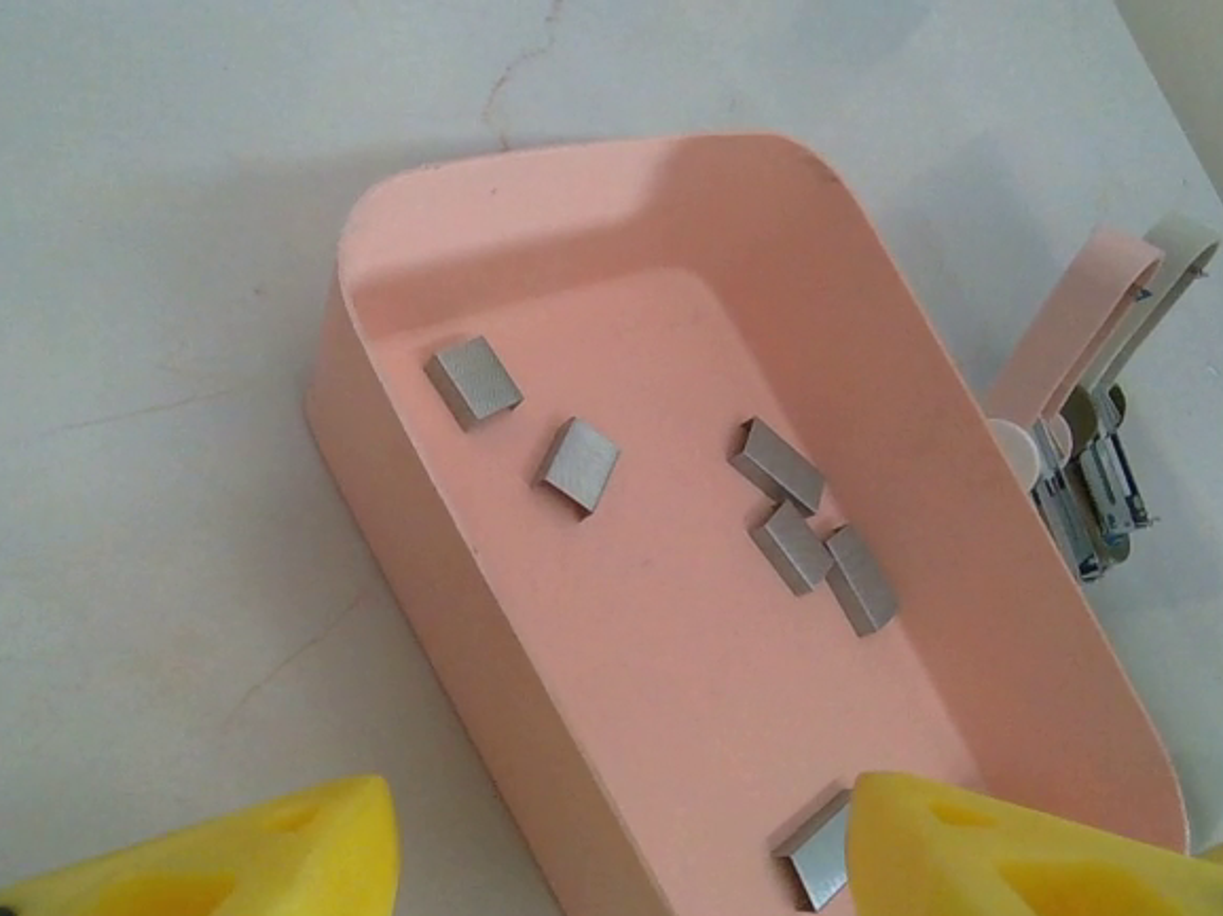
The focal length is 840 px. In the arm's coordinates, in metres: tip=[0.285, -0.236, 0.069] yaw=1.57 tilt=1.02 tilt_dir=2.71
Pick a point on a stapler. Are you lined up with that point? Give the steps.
Stapler: pixel (1073, 339)
Spot straight below the gripper: (434, 842)
Error right in the picture ≈ 0.145 m
Error up in the picture ≈ 0.123 m
Picture right, in the arm's axes = (cos(yaw), sin(yaw)) = (cos(1.57), sin(1.57)) = (0.001, 1.000)
Picture up, in the arm's axes = (-sin(yaw), cos(yaw)) = (-1.000, 0.001)
Move = error right × picture right + error up × picture up = 0.145 × (0.001, 1.000) + 0.123 × (-1.000, 0.001) = (-0.123, 0.145) m
Goal = tip + move = (0.285, -0.236) + (-0.123, 0.145) = (0.162, -0.091) m
Length of the move = √((-0.123)² + 0.145²) = 0.190 m
Lined up (within 0.02 m)? 0.190 ≥ 0.02, so no
